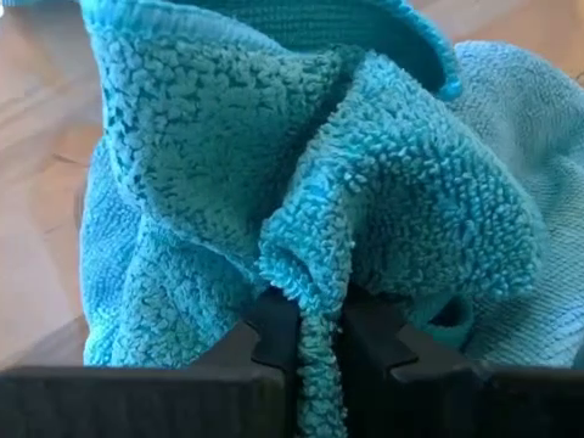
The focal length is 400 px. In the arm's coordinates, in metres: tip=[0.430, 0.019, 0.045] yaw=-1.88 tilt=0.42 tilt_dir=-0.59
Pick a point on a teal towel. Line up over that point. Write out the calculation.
Teal towel: at (324, 157)
Where the gripper would land: (290, 276)
Offset right in the image: about -0.004 m
Offset up in the image: about 0.031 m
Image right, in the arm's axes = (cos(yaw), sin(yaw)) = (cos(-1.88), sin(-1.88)) = (-0.304, -0.953)
Image up, in the arm's axes = (-sin(yaw), cos(yaw)) = (0.953, -0.304)
Move = offset right * image right + offset up * image up = -0.004 * (-0.304, -0.953) + 0.031 * (0.953, -0.304) = (0.031, -0.006) m
Goal = tip + move = (0.430, 0.019) + (0.031, -0.006) = (0.461, 0.013) m
Length of the move = sqrt(0.031^2 + (-0.006)^2) = 0.032 m
Lined up before moving (within 0.02 m)? 0.032 >= 0.02, so no
